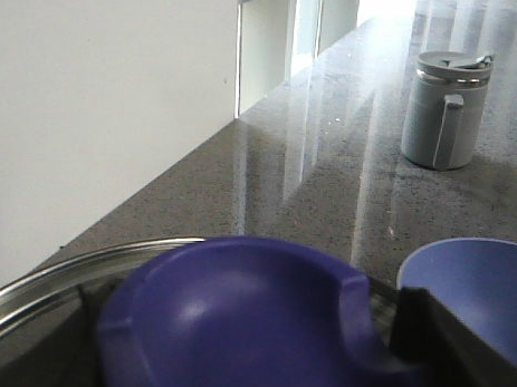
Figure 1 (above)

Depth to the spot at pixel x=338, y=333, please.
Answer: About 3.8 in from the camera.
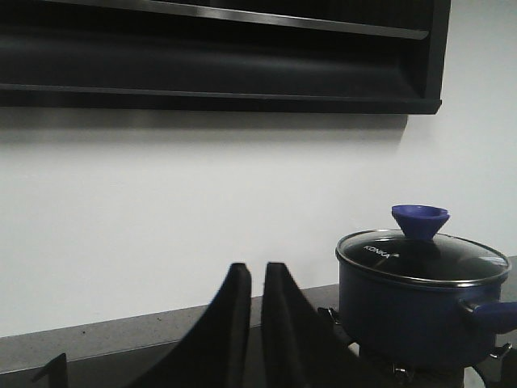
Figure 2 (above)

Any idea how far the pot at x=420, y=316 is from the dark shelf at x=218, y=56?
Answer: ~15.5 in
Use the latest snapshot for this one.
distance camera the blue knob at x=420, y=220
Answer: 15.9 in, roughly.
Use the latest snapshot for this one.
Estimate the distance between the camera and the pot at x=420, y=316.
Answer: Estimated at 13.9 in.
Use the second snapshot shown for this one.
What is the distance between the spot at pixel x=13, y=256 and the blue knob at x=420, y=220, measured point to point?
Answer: They're about 19.3 in apart.
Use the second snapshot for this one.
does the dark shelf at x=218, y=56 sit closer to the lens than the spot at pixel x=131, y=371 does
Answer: no
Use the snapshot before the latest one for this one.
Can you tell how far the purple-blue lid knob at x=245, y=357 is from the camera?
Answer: Roughly 3.7 in from the viewpoint.
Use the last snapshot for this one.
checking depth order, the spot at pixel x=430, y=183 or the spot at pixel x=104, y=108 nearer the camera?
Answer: The spot at pixel x=104, y=108 is closer to the camera.
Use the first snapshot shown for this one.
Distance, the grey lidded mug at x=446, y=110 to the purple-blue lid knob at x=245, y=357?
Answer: Around 22.0 in, point to point.
